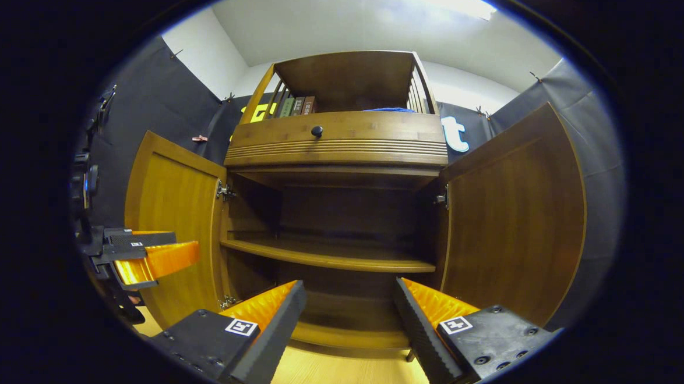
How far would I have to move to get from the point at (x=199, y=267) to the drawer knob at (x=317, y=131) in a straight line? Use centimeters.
~46.2 centimeters.

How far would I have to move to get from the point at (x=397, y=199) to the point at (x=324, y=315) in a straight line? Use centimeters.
~56.7 centimeters.

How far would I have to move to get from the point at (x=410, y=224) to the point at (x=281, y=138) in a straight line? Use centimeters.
~53.9 centimeters.

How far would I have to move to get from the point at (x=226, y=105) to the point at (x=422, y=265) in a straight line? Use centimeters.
~147.2 centimeters.

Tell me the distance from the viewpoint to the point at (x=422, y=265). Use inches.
~13.5 inches.

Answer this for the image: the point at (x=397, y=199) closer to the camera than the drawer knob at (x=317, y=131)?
No.

